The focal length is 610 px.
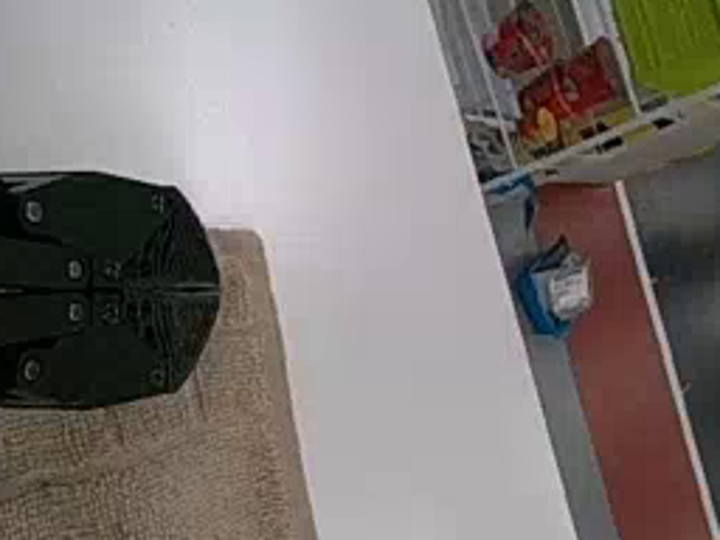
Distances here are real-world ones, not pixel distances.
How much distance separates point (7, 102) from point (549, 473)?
1.012 feet

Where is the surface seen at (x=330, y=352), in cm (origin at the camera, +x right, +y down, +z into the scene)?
(-1.1, 3.5, 25.4)

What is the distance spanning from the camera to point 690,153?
2266mm

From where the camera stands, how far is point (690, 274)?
3.089 m

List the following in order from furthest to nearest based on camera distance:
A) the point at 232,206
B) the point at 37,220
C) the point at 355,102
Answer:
the point at 355,102, the point at 232,206, the point at 37,220

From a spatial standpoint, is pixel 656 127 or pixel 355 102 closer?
pixel 355 102

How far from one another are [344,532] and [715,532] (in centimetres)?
289.5

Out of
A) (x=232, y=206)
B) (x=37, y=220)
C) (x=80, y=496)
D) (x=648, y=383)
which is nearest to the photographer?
(x=37, y=220)

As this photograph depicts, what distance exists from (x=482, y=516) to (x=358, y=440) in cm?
8.9

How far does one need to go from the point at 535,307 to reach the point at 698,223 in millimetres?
2220

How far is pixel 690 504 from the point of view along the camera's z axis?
2.347m

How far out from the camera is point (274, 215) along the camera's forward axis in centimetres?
25.3

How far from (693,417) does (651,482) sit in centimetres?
60.8

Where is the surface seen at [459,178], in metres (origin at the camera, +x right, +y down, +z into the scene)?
(0.059, -0.053, 0.351)

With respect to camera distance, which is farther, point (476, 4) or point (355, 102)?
point (476, 4)

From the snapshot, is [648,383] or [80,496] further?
[648,383]

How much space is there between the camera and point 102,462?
0.609 ft

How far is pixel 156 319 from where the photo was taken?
16.9 centimetres

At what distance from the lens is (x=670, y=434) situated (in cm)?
240.0

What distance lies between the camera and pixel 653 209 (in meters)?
2.947

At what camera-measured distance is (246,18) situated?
270mm

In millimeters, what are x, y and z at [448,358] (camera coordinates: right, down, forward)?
(45, 45, 304)

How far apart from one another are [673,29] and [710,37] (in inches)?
2.74
